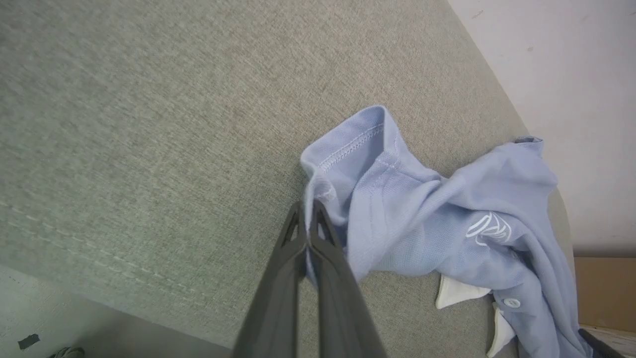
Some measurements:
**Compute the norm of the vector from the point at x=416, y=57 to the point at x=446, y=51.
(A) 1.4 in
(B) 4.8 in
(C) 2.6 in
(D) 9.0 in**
(C)

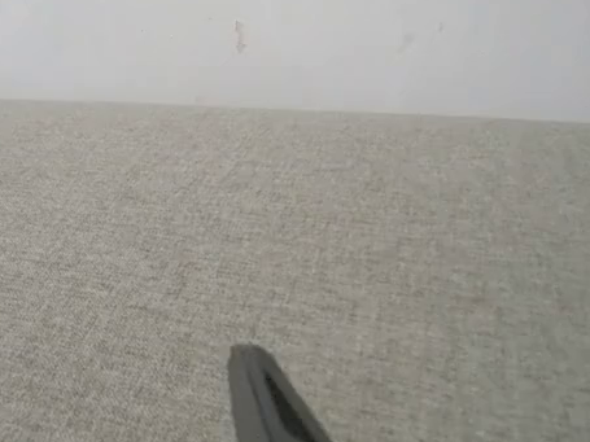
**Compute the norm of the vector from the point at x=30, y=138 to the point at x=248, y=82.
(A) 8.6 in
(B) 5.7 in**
(A)

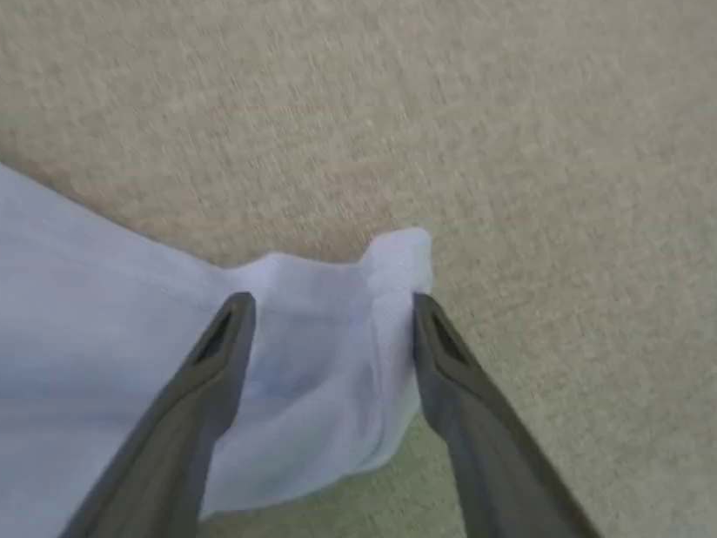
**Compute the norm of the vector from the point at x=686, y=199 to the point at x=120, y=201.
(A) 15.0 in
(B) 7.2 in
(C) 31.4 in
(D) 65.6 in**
(B)

